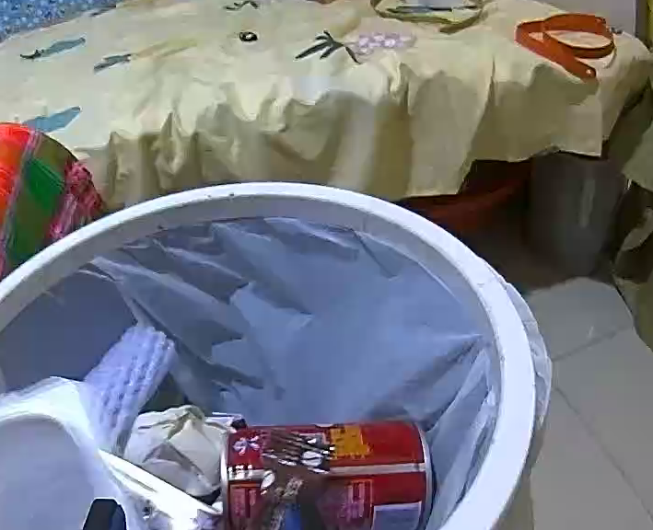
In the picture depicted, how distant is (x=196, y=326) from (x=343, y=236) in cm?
10.1

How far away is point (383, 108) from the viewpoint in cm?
66.4

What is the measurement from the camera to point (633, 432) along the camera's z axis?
0.754 meters

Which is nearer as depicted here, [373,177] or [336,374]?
[336,374]

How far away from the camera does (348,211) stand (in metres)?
0.272

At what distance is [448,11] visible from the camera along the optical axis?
932 millimetres

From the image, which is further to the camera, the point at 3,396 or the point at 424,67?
the point at 424,67

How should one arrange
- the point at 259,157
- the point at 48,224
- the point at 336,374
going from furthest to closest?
the point at 259,157 > the point at 48,224 > the point at 336,374

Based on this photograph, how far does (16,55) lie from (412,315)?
50.57 inches

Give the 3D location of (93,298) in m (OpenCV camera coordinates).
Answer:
(-0.120, 0.015, 0.275)

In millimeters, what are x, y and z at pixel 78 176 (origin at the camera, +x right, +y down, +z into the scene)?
(-238, -95, 519)

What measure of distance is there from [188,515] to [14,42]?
1.405 m

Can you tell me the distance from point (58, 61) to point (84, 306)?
3.037 feet

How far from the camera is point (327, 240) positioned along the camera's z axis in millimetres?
283

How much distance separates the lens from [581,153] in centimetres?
79.1

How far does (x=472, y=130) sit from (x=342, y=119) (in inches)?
6.94

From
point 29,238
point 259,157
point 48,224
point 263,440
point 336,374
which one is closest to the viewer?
point 263,440

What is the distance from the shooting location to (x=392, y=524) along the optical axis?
21.0 cm

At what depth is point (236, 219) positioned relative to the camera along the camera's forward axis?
293 millimetres

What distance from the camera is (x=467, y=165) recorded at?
0.741 m

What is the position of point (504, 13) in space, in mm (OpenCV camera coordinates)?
(327, -445, 894)

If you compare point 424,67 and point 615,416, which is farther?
point 615,416

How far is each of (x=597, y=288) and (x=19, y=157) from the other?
98.2cm
